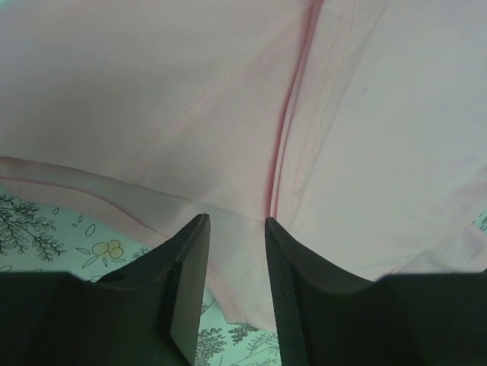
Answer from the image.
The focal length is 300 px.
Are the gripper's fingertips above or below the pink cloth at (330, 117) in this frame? Below
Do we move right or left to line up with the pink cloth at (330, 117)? Right
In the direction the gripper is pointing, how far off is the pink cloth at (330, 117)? Around 7 cm
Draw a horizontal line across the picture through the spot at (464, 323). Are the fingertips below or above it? Above
